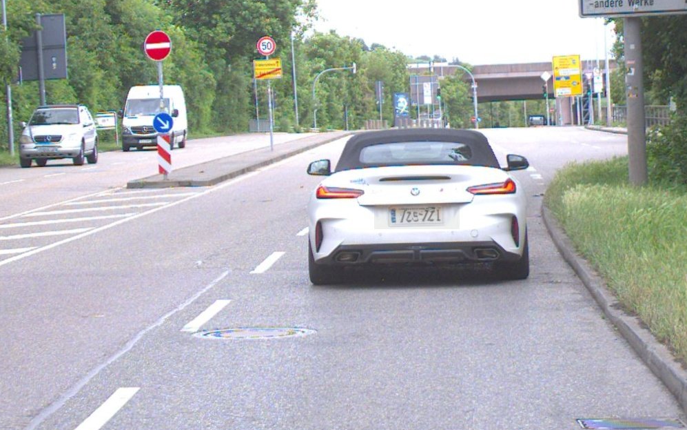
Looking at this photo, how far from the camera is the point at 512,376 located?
1344 cm

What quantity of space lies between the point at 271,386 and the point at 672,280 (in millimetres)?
3696

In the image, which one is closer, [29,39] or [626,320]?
[626,320]

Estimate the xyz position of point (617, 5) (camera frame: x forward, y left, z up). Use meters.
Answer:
(32.58, -3.79, 2.88)

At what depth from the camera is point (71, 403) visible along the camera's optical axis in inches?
494

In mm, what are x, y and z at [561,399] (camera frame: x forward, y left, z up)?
(12218, -1126, -942)

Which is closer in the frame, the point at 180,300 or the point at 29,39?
the point at 180,300

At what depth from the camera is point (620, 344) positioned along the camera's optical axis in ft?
49.5

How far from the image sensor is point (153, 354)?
1501 centimetres

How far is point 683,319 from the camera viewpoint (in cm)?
1385

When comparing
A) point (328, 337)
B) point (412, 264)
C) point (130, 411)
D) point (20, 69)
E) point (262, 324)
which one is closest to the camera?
point (130, 411)

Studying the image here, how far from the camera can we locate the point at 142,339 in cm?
1600

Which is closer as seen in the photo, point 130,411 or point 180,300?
point 130,411

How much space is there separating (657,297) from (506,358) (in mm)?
1570

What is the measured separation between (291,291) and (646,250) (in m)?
3.43

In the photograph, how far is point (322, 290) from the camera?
19.9 metres

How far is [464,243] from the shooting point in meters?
18.7

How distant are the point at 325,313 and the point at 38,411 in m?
5.90

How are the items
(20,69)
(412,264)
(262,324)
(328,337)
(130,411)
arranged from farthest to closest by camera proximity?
1. (20,69)
2. (412,264)
3. (262,324)
4. (328,337)
5. (130,411)

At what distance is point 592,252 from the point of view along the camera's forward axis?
22.0 metres

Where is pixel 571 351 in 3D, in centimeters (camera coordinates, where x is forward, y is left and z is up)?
(1473, -142, -84)

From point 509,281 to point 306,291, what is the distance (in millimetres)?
1807

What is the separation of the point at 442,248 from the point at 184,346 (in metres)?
3.79
